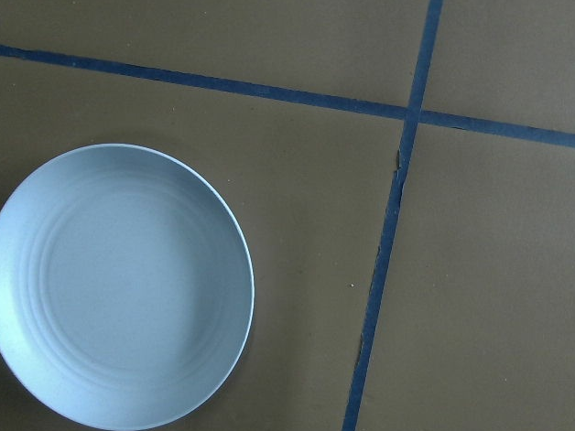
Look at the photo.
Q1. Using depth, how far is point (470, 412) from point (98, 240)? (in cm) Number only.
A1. 32.7

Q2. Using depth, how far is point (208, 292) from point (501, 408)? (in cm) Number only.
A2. 24.6

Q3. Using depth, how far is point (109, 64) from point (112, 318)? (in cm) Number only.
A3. 21.3

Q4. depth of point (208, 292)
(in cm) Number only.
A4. 34.3

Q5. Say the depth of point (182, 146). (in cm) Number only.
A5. 35.0

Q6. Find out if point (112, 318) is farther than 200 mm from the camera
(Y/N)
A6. Y

